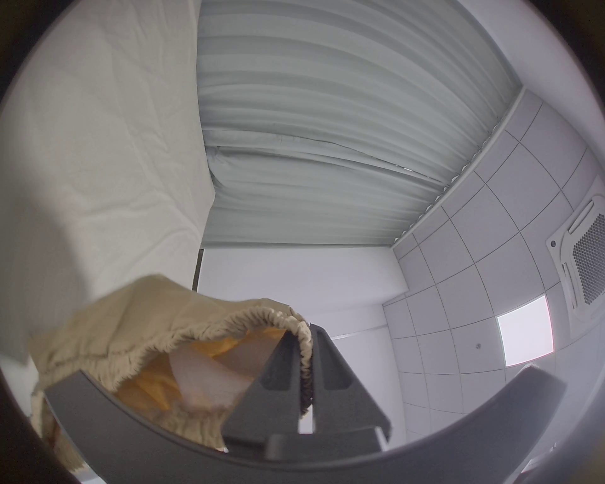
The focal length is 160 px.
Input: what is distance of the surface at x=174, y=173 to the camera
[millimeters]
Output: 635 millimeters
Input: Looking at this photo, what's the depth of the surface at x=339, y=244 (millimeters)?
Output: 2282 millimeters
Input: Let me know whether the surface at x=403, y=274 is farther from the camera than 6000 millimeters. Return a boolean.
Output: false
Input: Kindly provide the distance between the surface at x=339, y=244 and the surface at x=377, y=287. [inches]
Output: 33.2 inches
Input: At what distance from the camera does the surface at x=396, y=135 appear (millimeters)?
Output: 1055 millimeters
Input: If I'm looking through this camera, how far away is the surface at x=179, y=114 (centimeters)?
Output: 55.6 centimeters
